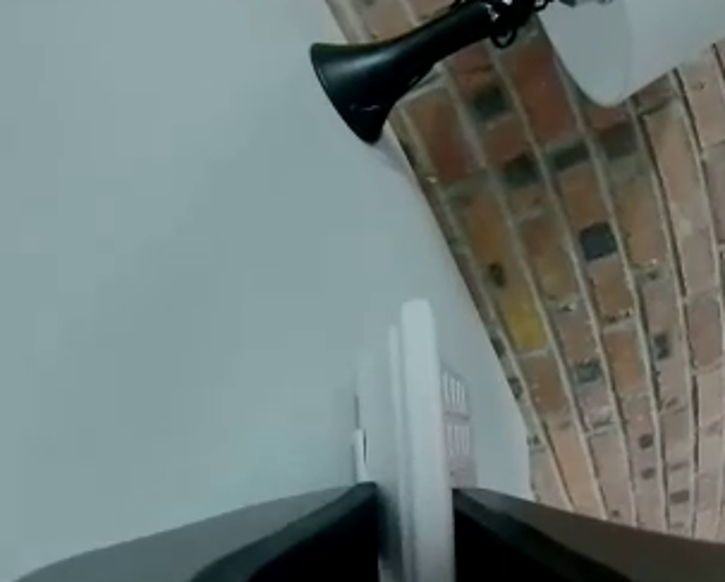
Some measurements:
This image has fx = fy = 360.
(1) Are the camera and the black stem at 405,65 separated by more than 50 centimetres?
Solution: Nope
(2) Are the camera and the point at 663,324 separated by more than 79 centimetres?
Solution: Nope
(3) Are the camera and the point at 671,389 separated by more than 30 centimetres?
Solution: Yep
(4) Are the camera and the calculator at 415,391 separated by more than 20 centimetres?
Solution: Nope
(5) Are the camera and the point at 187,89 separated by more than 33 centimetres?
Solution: Nope
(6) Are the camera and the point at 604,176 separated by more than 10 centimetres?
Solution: Yep
